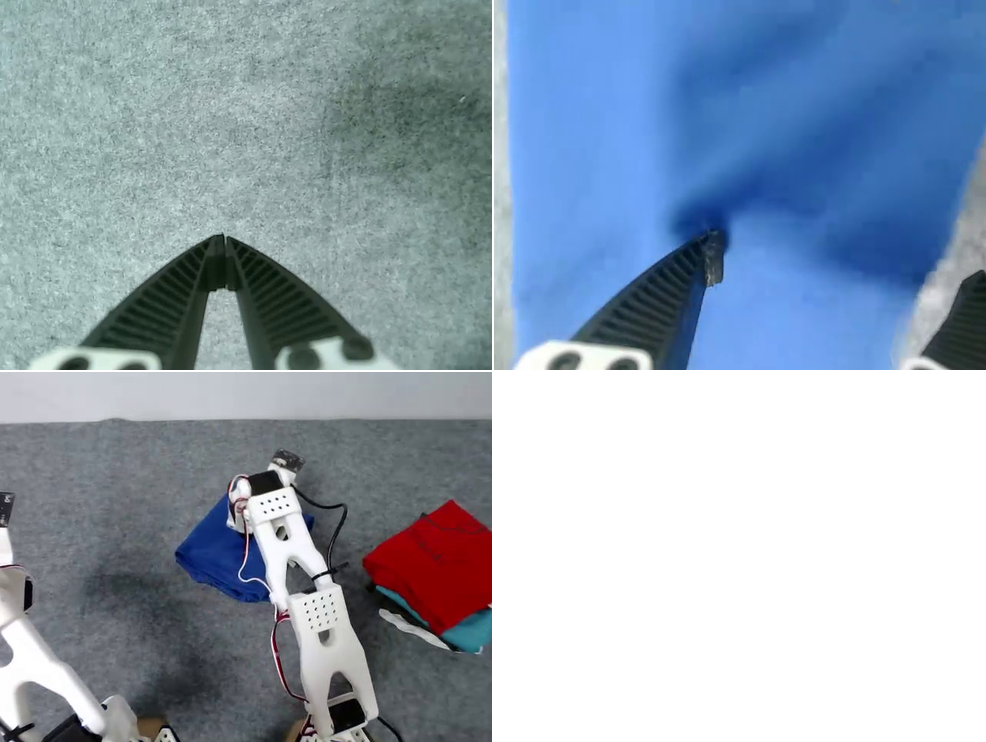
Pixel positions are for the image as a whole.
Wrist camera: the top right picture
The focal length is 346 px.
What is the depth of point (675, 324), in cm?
8.7
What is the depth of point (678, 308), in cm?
9.2
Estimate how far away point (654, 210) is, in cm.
14.5
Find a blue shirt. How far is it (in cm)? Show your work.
Pixel: (762, 116)
Edge pixels: (513, 185), (963, 185)
Size in pixels = 963 - 513 = 450 px
True size ≈ 18.0 cm
Distance from the camera = focal length · true size / size in pixels = 346 · 18.0 / 450 = 13.8 cm
